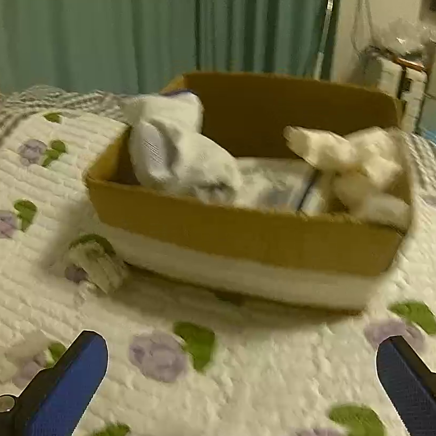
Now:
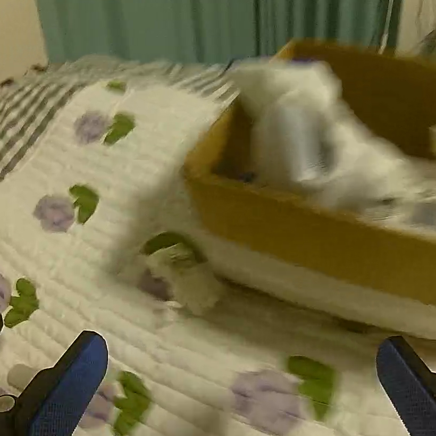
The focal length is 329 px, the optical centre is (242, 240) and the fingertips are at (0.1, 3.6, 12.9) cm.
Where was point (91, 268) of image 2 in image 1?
[29, 264]
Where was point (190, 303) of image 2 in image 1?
[101, 285]
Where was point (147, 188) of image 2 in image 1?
[74, 200]
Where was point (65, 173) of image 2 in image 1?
[10, 190]
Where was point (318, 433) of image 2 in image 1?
[198, 381]
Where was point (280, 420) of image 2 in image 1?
[168, 371]
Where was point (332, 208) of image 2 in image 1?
[180, 195]
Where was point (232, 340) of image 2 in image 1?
[132, 311]
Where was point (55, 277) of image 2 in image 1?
[2, 273]
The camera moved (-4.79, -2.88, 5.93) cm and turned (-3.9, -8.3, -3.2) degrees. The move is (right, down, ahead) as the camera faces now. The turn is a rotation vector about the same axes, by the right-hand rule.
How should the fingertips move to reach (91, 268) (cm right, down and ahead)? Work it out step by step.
Match in image 1: (29, 264)
Lens distortion: significant, but it mostly cancels in the depth
With the camera's turn undone = (29, 264) rotated by (3.9, 8.3, 3.2) degrees = (91, 231)
Parallax in y = 231 - 268 = -37 px
Pixels from centre = 231 - 240 = -9 px
Depth = (focal length · move down - pixels from centre · move ahead) / parallax = (329 · (-2.88) - (-9) · 5.93) / (-37) = (-947.52 - (-53.37)) / (-37) = -894.15 / (-37) = 24.2 cm
Right of the camera ≈ -12.1 cm
Down from the camera ≈ 2.3 cm
Offset = (right, down, depth) - fingertips = (-12.1, 2.3, 24.2) - (0.1, 3.6, 12.9) = (-12.2, -1.3, 11.3) cm
Between the fingers? no
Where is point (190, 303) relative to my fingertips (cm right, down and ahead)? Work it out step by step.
Match in image 1: (101, 285)
Lens distortion: significant, but it mostly cancels in the depth
With the camera's turn undone = (101, 285) rotated by (3.9, 8.3, 3.2) degrees = (154, 254)
Parallax in y = 254 - 303 = -49 px
Pixels from centre = 254 - 240 = 14 px
Depth = (focal length · move down - pixels from centre · move ahead) / parallax = (329 · (-2.88) - 14 · 5.93) / (-49) = (-947.52 - 83.02) / (-49) = -1030.54 / (-49) = 21.0 cm
Right of the camera = (x - centre x) · depth / focal length = (190 - 242) · 21.0 / 329 = -3.3 cm
Down from the camera = (y - centre y) · depth / focal length = (303 - 240) · 21.0 / 329 = 4.0 cm
Offset = (right, down, depth) - fingertips = (-3.3, 4.0, 21.0) - (0.1, 3.6, 12.9) = (-3.4, 0.4, 8.1) cm
Between the fingers? no
